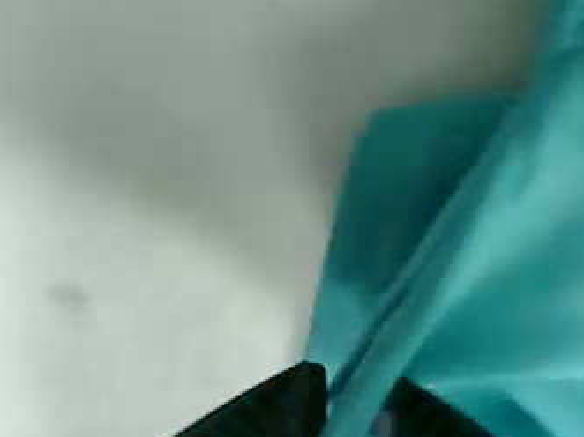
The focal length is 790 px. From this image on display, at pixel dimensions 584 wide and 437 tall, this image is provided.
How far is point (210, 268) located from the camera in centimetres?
14.4

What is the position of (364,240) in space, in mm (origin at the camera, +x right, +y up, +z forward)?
(12, -4, 133)

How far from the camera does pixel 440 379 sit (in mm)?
136

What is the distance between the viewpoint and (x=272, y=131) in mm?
131

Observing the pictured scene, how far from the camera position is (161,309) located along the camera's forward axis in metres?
0.15

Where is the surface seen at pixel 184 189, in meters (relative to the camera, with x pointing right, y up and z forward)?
(-0.018, 0.005, 0.138)

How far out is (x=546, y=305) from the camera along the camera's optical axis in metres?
0.13

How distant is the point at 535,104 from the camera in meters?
0.12

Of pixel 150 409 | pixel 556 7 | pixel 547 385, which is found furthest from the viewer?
pixel 150 409

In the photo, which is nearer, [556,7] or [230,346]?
[556,7]

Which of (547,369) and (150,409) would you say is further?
(150,409)

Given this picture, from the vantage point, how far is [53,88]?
134 mm

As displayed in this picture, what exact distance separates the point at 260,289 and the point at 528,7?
66 millimetres

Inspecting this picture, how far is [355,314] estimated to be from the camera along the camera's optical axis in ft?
0.45

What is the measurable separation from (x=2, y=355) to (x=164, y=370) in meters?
0.03

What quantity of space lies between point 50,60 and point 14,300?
0.05m

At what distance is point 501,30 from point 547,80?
0.39 inches

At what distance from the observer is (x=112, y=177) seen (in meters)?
0.14

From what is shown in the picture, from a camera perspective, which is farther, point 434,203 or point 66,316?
point 66,316

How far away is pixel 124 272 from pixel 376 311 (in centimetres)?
4.7

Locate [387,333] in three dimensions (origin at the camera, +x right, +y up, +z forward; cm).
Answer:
(1.6, -1.9, 13.0)

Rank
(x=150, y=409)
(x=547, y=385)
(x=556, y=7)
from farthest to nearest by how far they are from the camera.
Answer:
(x=150, y=409), (x=547, y=385), (x=556, y=7)
